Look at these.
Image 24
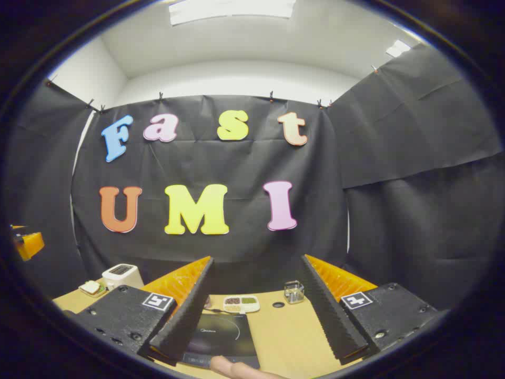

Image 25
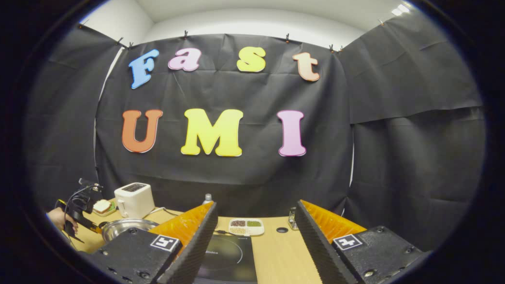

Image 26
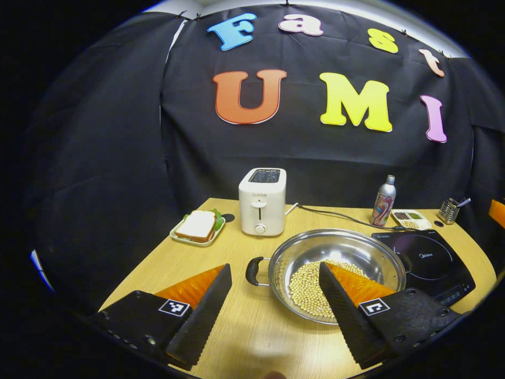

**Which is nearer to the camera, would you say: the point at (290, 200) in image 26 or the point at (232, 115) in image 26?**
The point at (232, 115) in image 26

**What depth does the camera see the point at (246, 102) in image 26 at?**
61.4 cm

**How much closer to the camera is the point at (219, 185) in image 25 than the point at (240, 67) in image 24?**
60.7 cm

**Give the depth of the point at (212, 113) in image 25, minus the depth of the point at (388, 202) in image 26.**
52.3 cm

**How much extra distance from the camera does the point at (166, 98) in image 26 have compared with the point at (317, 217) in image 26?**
9.7 cm

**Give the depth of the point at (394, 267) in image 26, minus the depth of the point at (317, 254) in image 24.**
-69.1 cm

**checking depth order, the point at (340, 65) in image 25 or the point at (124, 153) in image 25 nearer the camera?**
The point at (124, 153) in image 25

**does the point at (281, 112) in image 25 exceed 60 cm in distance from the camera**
Yes

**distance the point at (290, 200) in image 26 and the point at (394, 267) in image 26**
55.0 cm

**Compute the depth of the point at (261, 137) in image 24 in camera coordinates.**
105.6 cm

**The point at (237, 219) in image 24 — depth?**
92.7 cm

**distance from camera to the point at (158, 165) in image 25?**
82.7 cm

